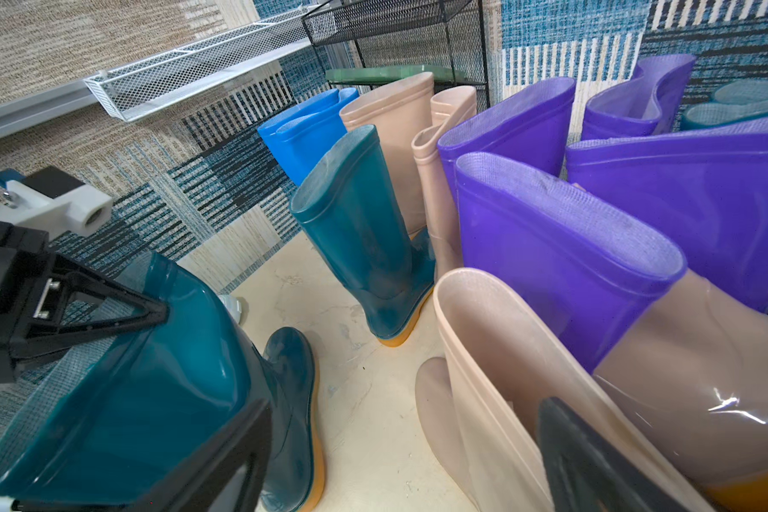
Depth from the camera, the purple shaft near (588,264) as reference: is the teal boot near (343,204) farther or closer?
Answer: Farther
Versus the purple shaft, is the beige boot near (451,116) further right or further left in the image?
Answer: Left
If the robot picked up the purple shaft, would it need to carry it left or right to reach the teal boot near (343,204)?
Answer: Left
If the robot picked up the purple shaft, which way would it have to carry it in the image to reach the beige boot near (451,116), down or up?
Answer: Up
